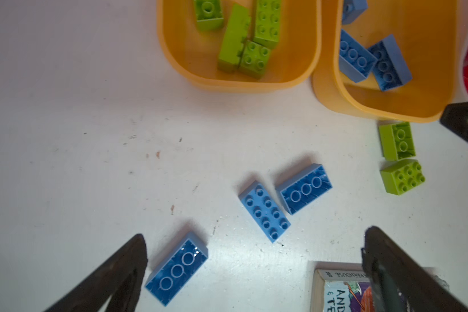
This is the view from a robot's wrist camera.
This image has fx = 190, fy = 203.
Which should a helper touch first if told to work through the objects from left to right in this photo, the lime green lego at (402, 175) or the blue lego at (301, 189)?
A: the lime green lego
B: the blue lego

B

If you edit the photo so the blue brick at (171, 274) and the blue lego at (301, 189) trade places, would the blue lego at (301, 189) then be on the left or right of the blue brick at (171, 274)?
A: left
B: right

A

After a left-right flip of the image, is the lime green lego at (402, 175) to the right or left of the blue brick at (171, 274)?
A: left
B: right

A

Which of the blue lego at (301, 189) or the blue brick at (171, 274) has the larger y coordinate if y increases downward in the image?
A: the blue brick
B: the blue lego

A

